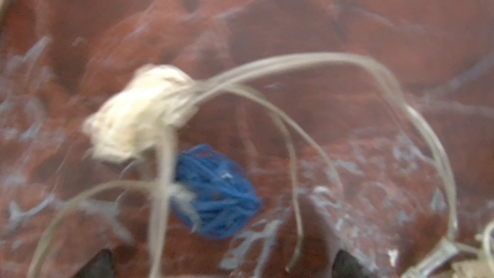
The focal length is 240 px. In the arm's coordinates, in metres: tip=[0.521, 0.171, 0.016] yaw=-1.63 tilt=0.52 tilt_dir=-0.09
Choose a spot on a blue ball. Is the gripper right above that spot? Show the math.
Blue ball: at (225, 203)
Where the gripper would land: (223, 257)
Gap right in the image: about 0.001 m
Gap up in the image: about 0.022 m
Image right, in the arm's axes = (cos(yaw), sin(yaw)) = (cos(-1.63), sin(-1.63)) = (-0.059, -0.998)
Image up, in the arm's axes = (-sin(yaw), cos(yaw)) = (0.998, -0.059)
Move = gap right * image right + gap up * image up = 0.001 * (-0.059, -0.998) + 0.022 * (0.998, -0.059) = (0.022, -0.002) m
Target = tip + move = (0.521, 0.171) + (0.022, -0.002) = (0.543, 0.169) m
Length of the move = sqrt(0.022^2 + (-0.002)^2) = 0.022 m
Lined up (within 0.02 m)? 0.022 >= 0.02, so no
